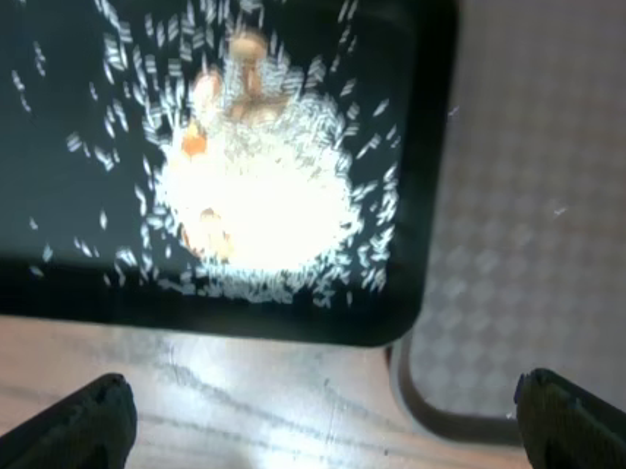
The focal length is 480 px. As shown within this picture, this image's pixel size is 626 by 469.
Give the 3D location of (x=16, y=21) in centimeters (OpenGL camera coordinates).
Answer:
(-15.0, 10.8, -23.9)

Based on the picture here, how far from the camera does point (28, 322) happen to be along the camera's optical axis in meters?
0.255

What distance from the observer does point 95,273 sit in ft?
0.831

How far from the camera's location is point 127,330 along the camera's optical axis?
260 millimetres

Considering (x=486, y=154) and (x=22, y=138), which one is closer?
(x=22, y=138)

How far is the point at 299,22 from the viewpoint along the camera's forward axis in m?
0.252

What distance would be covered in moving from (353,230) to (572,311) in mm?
144

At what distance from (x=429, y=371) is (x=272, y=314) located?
0.099 m

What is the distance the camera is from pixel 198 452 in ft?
0.890

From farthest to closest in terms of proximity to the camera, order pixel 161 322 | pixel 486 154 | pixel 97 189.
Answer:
pixel 486 154 > pixel 97 189 > pixel 161 322

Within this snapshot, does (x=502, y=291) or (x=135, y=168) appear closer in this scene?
(x=135, y=168)

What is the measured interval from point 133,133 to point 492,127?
19.7 centimetres

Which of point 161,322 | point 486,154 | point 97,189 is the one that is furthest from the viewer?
point 486,154

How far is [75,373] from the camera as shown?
0.260 m

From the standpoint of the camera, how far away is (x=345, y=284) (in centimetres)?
26.8

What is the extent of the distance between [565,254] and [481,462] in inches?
5.38

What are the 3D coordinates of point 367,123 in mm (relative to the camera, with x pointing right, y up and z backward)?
(30, 61, -261)

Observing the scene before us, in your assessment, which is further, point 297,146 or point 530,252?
point 530,252

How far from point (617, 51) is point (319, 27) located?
176 mm

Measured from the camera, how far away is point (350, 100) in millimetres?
258

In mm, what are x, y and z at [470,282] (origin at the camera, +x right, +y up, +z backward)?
(92, -28, -275)

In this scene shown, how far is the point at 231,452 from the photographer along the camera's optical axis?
10.77 inches

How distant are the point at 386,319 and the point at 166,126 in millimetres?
155
